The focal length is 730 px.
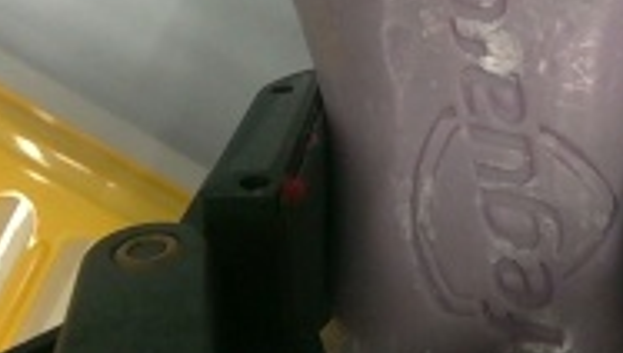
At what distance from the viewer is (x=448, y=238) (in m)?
0.08

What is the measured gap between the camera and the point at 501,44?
7.4 centimetres

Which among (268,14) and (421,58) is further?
(268,14)

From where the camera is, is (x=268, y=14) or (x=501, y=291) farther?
(x=268, y=14)

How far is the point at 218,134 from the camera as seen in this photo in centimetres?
16.4

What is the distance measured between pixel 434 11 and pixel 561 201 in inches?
0.97

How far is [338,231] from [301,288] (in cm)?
1.1

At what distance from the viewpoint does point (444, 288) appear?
79mm

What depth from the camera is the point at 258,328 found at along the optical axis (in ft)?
0.26

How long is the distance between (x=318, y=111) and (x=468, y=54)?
0.074 feet

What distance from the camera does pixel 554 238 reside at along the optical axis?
0.08 metres

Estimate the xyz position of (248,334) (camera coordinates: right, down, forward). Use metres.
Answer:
(-0.006, 0.016, 0.078)

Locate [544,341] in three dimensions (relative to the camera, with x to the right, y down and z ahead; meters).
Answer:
(0.025, 0.018, 0.078)

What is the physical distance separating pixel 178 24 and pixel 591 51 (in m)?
0.11

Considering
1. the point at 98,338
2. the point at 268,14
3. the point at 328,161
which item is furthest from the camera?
the point at 268,14

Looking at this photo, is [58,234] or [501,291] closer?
[501,291]

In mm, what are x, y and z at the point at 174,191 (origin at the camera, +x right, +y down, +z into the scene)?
(-23, 2, 134)

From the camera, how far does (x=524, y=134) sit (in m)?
0.07

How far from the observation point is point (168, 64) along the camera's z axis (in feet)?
0.54

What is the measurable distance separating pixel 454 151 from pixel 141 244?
0.109 ft

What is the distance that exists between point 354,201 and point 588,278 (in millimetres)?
27

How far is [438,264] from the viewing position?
0.08 m

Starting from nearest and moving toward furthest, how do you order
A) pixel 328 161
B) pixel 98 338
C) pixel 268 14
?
pixel 98 338 → pixel 328 161 → pixel 268 14
